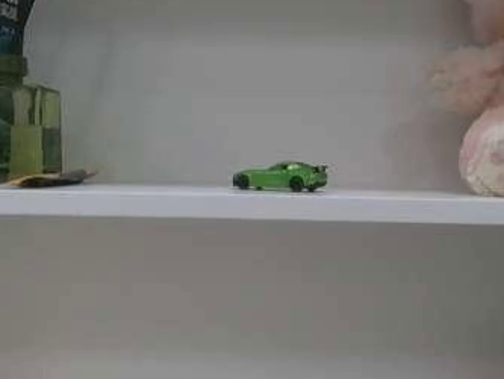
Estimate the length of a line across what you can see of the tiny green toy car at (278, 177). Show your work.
Physical span ≈ 8.1 cm
Opposite edges: (233, 177), (327, 177)
Apparent span = 327 - 233 = 94 px
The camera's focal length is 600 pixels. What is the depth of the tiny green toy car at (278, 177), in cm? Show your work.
Depth = focal length · physical span / apparent span = 600 · 8.1 / 94 = 51.7 cm
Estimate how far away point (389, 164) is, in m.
0.675
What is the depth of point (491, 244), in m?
0.689
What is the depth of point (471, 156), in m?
0.491
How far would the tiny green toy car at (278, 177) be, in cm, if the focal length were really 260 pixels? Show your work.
Depth = focal length · physical span / apparent span = 260 · 8.1 / 94 = 22.4 cm
